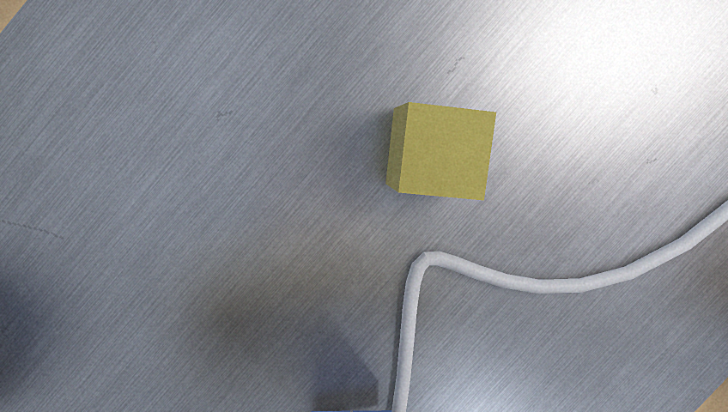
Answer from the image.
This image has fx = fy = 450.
Prompt: Which is the more faraway one, the spot at (654, 294) or the spot at (100, 233)? Return JSON.
Response: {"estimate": "spot at (654, 294)"}

Prompt: 5 cm: is the cube at (439, 150) farther than that from the camera? Return JSON.
Response: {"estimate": true}

Prompt: What's the depth to the spot at (679, 154), in centimeters? Return JSON.
Response: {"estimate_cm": 16.5}

Prompt: What depth would a depth sensor at the camera report for the spot at (615, 130), in centimeters? Return JSON.
Response: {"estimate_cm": 16.2}

Prompt: Say the depth of the spot at (343, 342). Use centimeters. Return JSON.
Response: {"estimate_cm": 16.3}

Prompt: What distance separates the spot at (90, 316) from the camera, in centimeters? Return JSON.
Response: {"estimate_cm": 15.3}

Prompt: At what distance from the camera does the spot at (260, 168) appear, in centimeters? Return JSON.
Response: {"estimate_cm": 15.1}

